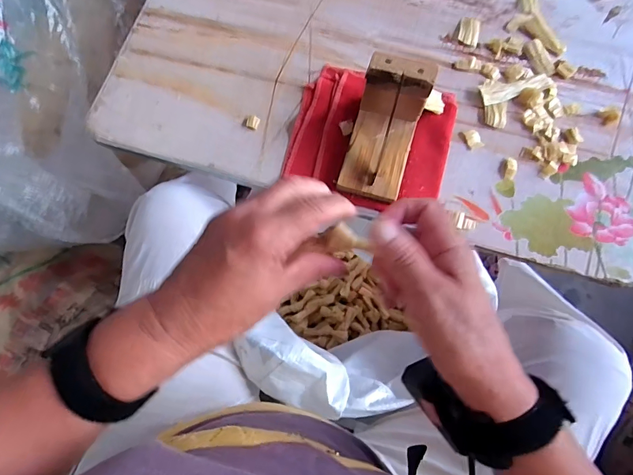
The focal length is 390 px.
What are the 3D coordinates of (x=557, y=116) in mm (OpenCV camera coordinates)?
(260, -131, 416)

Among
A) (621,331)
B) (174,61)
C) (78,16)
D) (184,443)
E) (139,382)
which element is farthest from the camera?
(621,331)

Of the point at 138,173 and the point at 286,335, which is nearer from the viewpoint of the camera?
the point at 286,335

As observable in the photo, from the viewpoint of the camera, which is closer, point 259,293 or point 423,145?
point 259,293

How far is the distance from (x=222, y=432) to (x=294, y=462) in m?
0.056

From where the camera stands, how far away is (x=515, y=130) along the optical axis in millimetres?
415

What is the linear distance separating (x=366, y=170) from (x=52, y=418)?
30.8 cm

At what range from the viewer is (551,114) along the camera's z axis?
0.417 metres

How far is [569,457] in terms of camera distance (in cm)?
21.8

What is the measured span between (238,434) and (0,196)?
1.226 feet

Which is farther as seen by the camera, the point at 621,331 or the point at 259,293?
the point at 621,331

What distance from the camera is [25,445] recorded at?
21.0 cm

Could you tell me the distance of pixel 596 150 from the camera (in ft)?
1.348

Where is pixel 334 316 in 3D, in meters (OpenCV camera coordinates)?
(0.031, 0.139, 0.680)

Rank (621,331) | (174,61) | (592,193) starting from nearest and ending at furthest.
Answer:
(592,193) < (174,61) < (621,331)

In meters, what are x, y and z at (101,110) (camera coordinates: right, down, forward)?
(-0.242, -0.143, 0.433)

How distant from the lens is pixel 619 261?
374 mm

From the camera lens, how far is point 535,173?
15.79 inches

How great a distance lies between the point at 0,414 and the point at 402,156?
361 mm

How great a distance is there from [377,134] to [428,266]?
0.202 metres

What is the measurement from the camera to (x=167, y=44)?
0.457 meters

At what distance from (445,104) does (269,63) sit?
0.666 feet

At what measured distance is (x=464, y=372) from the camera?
0.219m
